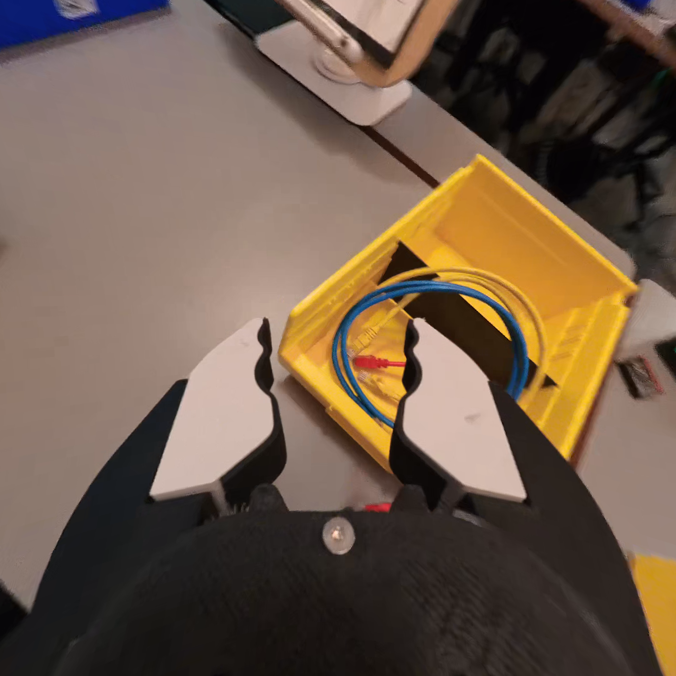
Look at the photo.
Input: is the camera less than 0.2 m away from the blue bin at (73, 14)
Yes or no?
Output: No.
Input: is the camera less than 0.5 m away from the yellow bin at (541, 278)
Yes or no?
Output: Yes.
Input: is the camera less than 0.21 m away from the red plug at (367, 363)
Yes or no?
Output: No.
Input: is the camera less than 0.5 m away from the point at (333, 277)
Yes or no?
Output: Yes.
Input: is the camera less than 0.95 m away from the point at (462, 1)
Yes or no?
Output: No.
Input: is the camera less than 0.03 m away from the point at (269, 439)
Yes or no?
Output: No.
